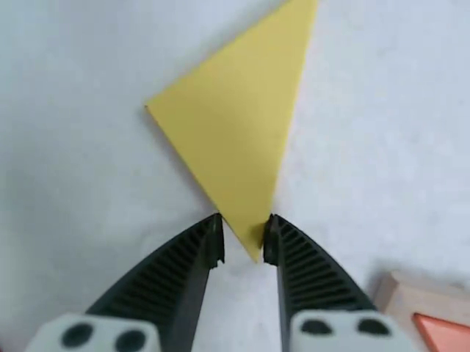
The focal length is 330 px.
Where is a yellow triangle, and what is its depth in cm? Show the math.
Position in the image: (224, 115)
Opposite edges: (151, 100), (287, 130)
Size in pixels = √((287 - 151)² + (130 - 100)²) = 139 px
Physical size ≈ 5.1 cm
Depth = focal length · physical size / size in pixels = 330 · 5.1 / 139 = 12.1 cm
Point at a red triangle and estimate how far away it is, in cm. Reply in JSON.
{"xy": [444, 336], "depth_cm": 12.8}
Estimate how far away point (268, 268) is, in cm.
14.0
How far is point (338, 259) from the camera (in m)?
0.133
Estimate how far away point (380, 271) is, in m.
0.132
